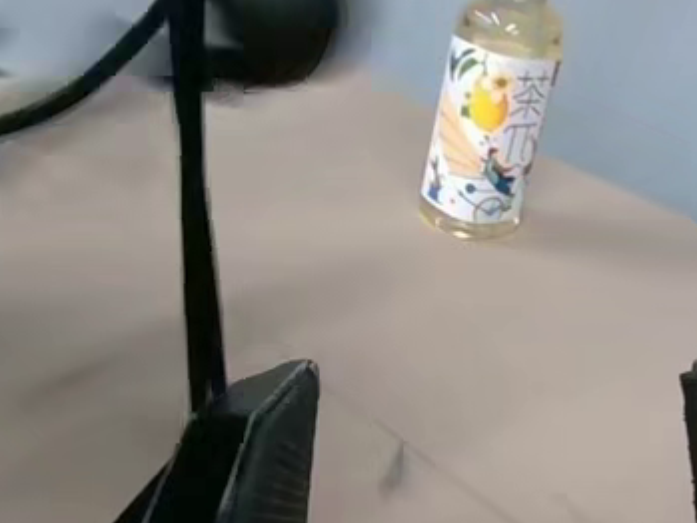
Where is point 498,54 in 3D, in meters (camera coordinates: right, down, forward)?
(0.088, -0.120, 0.458)

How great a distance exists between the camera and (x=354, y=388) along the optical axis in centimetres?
34.8

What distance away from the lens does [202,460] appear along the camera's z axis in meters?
0.07

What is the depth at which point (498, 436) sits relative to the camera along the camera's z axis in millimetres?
332

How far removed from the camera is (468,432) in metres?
0.33

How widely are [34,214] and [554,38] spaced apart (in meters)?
0.31

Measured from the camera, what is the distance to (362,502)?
0.952ft

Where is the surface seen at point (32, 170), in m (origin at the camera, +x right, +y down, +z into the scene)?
(-0.186, -0.053, 0.493)

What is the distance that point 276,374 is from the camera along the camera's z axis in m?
0.09

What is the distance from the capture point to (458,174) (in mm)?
485

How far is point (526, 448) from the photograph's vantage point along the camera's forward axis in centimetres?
32.8

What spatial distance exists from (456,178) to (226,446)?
42.6 centimetres

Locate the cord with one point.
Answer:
[190, 234]

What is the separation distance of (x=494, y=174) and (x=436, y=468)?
221mm
